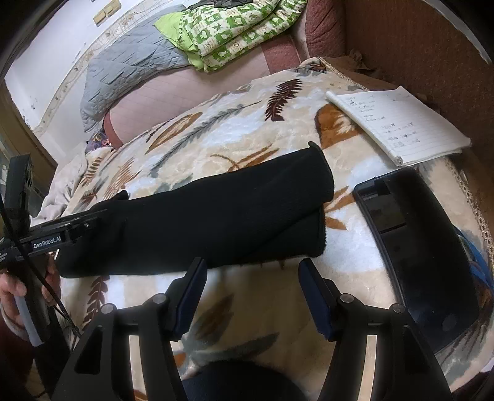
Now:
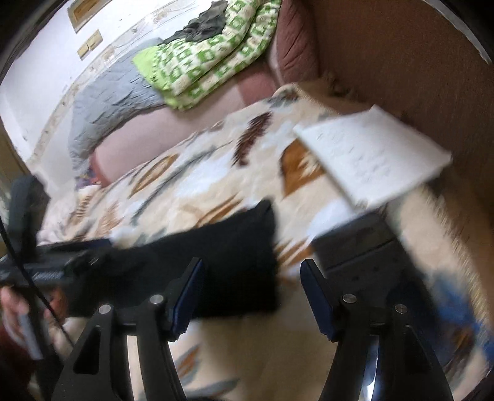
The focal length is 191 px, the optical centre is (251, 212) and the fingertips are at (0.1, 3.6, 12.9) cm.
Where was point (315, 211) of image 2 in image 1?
[354, 163]
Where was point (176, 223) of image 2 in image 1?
[204, 170]
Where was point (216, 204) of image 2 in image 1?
[251, 152]
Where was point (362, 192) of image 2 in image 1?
[398, 152]
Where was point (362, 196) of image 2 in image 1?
[397, 155]
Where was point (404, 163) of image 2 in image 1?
[431, 136]
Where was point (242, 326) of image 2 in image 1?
[284, 271]
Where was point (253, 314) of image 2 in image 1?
[297, 258]
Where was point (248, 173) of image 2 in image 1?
[282, 127]
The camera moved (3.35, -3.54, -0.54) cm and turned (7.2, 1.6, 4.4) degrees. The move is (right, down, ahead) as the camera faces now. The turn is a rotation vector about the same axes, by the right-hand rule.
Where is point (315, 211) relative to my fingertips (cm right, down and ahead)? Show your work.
Same point in image 1: (354, 163)
Lens distortion: too large to triangulate
Depth ~ 18.8 cm
Right of the camera ~ 6.5 cm
Down from the camera ~ -0.1 cm
Offset = (right, down, depth) - fingertips = (6.5, -0.1, 18.8) - (0.1, 3.6, 12.9) = (6.4, -3.7, 5.9) cm
Is that point where the fingertips would close? no
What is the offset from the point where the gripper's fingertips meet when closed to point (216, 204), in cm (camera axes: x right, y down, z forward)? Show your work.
Same point in image 1: (251, 152)
Lens distortion: small
With the camera's turn undone = (251, 152) rotated by (-7.2, -1.6, -4.4) degrees = (242, 178)
Shift in x = 242 - 216 = 26 px
Pixels from centre = 242 - 251 = -9 px
Depth = (focal length * move right - pixels from centre * move ahead) / shift = (191 * 3.35 - (-9) * (-0.54)) / 26 = (639.85 - 4.86) / 26 = 634.99 / 26 = 24.4 cm
Right of the camera ~ -4.6 cm
Down from the camera ~ -1.1 cm
Offset = (right, down, depth) - fingertips = (-4.6, -1.1, 24.4) - (0.1, 3.6, 12.9) = (-4.7, -4.7, 11.5) cm
Is that point where the fingertips would close? no
